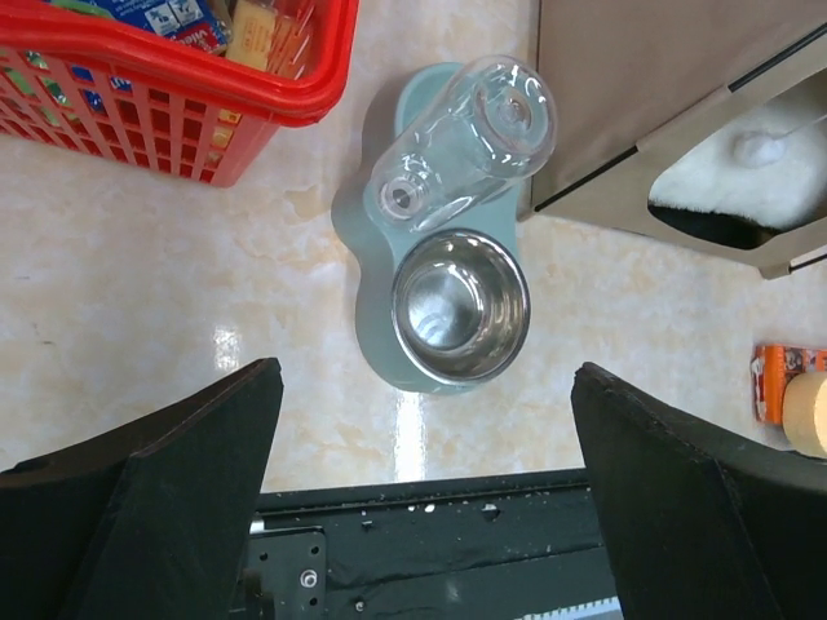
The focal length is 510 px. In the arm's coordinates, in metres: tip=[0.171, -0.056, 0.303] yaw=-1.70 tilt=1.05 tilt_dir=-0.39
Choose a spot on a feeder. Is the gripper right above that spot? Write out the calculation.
Feeder: pixel (388, 336)
Spot straight below the gripper: (280, 375)
Gap right in the image ≈ 0.079 m
Gap up in the image ≈ 0.030 m
Image right, in the arm's axes = (cos(yaw), sin(yaw)) = (cos(-1.70), sin(-1.70)) = (-0.129, -0.992)
Image up, in the arm's axes = (-sin(yaw), cos(yaw)) = (0.992, -0.129)
Move = gap right * image right + gap up * image up = 0.079 * (-0.129, -0.992) + 0.030 * (0.992, -0.129) = (0.020, -0.082) m
Target = tip + move = (0.171, -0.056) + (0.020, -0.082) = (0.191, -0.138) m
Distance to move = sqrt(0.020^2 + (-0.082)^2) = 0.084 m
Lined up (within 0.02 m)? 0.084 >= 0.02, so no
